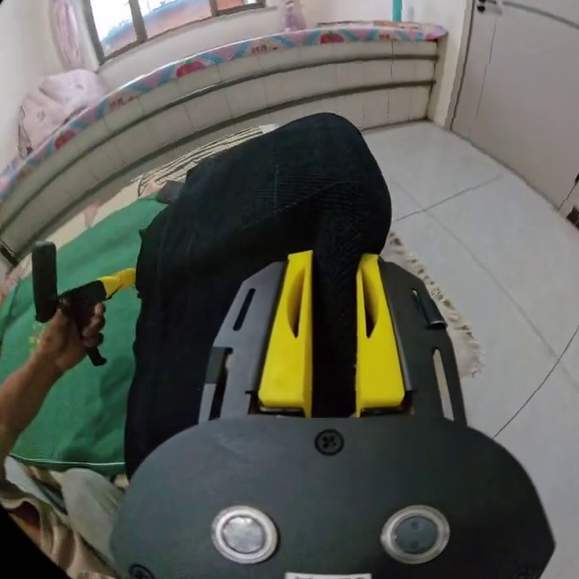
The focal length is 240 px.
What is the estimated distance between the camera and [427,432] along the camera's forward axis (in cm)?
4.5

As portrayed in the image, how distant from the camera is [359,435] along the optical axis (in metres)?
0.048

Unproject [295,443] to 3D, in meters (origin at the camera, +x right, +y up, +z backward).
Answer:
(0.000, -0.035, -0.050)

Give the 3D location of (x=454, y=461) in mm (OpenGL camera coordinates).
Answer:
(34, -41, -38)

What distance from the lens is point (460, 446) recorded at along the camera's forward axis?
0.040 meters

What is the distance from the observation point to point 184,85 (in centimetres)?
111.3

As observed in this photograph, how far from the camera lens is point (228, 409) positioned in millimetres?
65

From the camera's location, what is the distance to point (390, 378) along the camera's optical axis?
0.064 metres

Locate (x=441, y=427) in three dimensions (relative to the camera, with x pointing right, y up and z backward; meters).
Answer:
(0.034, -0.034, -0.044)

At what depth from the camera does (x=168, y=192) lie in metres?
0.908

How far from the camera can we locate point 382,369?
0.219ft

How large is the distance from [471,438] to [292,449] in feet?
0.139

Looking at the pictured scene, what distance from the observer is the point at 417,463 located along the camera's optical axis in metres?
0.040
